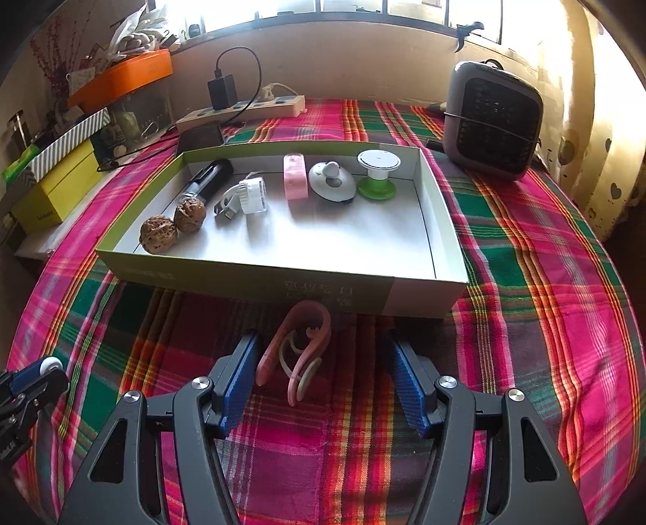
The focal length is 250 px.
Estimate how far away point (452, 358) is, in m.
0.115
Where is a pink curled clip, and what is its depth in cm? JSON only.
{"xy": [308, 310], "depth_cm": 12.0}
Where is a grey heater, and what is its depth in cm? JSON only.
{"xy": [494, 112], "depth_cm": 17.3}
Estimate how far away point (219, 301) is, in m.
0.143
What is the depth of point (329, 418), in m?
0.101
